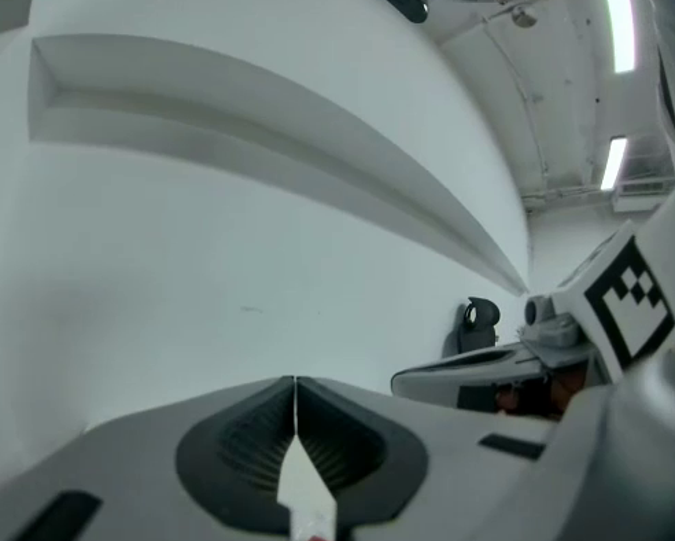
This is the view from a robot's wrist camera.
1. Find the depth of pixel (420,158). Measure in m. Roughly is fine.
Maybe 0.56 m.
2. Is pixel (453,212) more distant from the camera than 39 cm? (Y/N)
Y
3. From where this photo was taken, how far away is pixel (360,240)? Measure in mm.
Approximately 616 mm.
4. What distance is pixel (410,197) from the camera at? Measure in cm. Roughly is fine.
I'd estimate 78 cm.
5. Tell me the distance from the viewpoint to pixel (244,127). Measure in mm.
Depth: 404 mm.
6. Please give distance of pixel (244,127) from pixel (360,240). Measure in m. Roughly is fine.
My estimate is 0.43 m.
